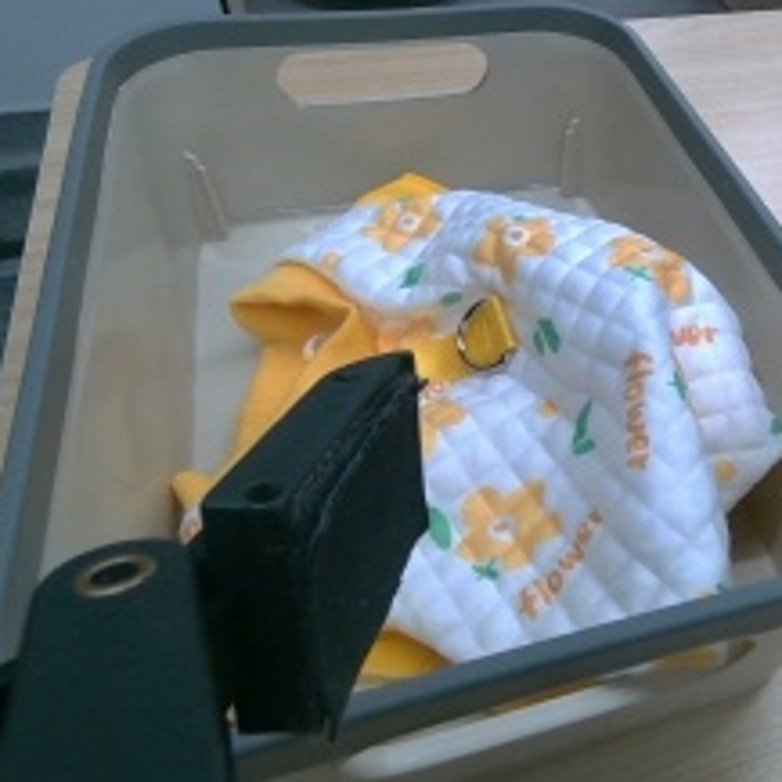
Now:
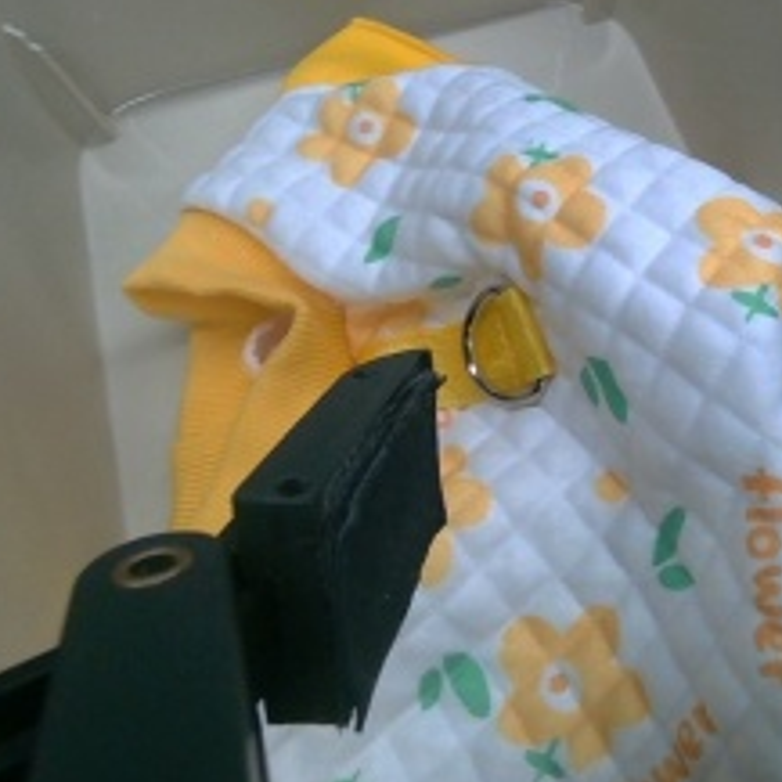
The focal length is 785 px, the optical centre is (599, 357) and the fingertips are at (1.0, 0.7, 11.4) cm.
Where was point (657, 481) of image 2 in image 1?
[576, 385]
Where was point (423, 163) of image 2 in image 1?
[444, 234]
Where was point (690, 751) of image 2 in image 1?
[583, 538]
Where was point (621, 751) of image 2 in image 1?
[538, 559]
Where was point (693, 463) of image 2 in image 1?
[597, 362]
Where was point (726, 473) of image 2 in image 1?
[614, 362]
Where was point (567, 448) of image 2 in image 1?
[521, 393]
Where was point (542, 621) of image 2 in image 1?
[493, 491]
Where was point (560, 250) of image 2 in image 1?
[527, 258]
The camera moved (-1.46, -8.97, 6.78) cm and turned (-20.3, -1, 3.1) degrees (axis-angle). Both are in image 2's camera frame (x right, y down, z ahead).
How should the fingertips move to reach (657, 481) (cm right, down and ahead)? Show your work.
Same point in image 1: (576, 385)
Lens distortion: small
Without the rotation = (576, 385) rotated by (20.3, 1, -3.1) degrees = (583, 99)
Disparity in y = 99 - 481 = -382 px
Pixels from centre = 99 - 357 = -258 px
Depth = (focal length * move down - pixels from centre * move ahead) / disparity = (785 * (-8.97) - (-258) * 6.78) / (-382) = (-7041.45 - (-1749.24)) / (-382) = -5292.21 / (-382) = 13.9 cm
Right of the camera = (x - centre x) * depth / focal length = (657 - 599) * 13.9 / 785 = 1.0 cm
Down from the camera = (y - centre y) * depth / focal length = (481 - 357) * 13.9 / 785 = 2.2 cm
Offset = (right, down, depth) - fingertips = (1.0, 2.2, 13.9) - (1.0, 0.7, 11.4) = (0.0, 1.5, 2.5) cm
Between the fingers? no
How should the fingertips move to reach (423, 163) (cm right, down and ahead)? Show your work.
Same point in image 1: (444, 234)
Lens distortion: small
Without the rotation = (444, 234) rotated by (20.3, 1, -3.1) degrees = (424, -71)
Disparity in y = -71 - 163 = -234 px
Pixels from centre = -71 - 357 = -428 px
Depth = (focal length * move down - pixels from centre * move ahead) / disparity = (785 * (-8.97) - (-428) * 6.78) / (-234) = (-7041.45 - (-2901.84)) / (-234) = -4139.61 / (-234) = 17.7 cm
Right of the camera = (x - centre x) * depth / focal length = (423 - 599) * 17.7 / 785 = -4.0 cm
Down from the camera = (y - centre y) * depth / focal length = (163 - 357) * 17.7 / 785 = -4.4 cm
Offset = (right, down, depth) - fingertips = (-4.0, -4.4, 17.7) - (1.0, 0.7, 11.4) = (-5.0, -5.1, 6.3) cm
Between the fingers? no
